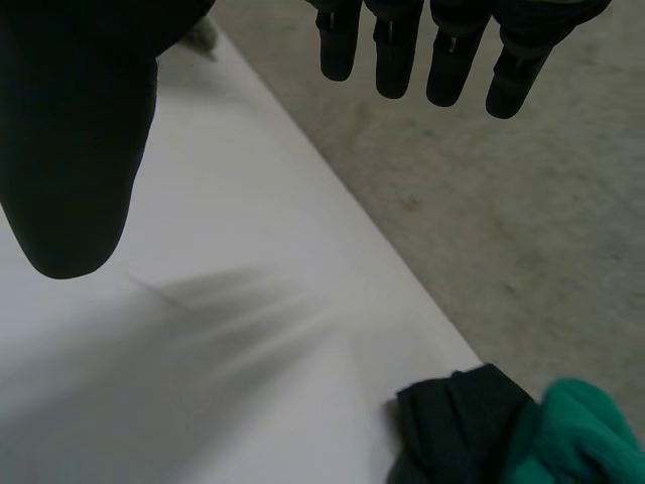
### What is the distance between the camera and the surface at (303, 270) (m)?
0.394

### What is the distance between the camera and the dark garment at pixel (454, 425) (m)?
0.297

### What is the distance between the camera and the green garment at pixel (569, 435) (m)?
0.235

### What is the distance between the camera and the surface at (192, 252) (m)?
0.291

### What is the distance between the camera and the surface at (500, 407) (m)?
0.356

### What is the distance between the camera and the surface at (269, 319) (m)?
0.306

